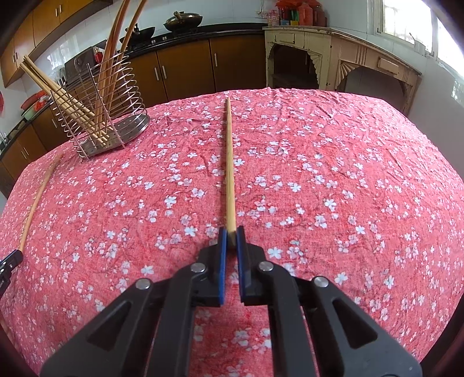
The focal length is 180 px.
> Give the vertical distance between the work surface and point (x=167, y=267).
It's 0.0 cm up.
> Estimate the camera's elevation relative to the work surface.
It's 11.9 cm up.
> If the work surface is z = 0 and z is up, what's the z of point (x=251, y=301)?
It's 3.6 cm up.
